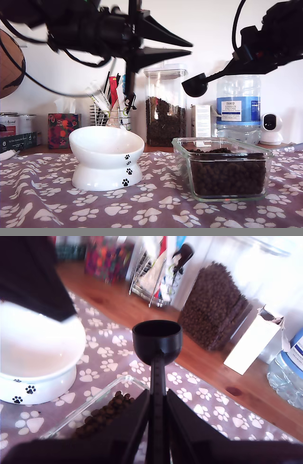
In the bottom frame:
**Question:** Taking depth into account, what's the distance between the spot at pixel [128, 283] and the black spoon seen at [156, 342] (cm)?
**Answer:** Around 60.5cm

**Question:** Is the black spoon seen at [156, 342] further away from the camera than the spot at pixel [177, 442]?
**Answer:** Yes

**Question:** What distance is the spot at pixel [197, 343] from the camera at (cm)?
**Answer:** Around 57.0cm

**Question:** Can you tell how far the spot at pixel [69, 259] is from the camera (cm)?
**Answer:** Around 71.5cm

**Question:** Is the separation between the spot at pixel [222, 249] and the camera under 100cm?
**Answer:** Yes

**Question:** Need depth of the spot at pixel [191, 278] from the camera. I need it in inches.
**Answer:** Around 24.2in

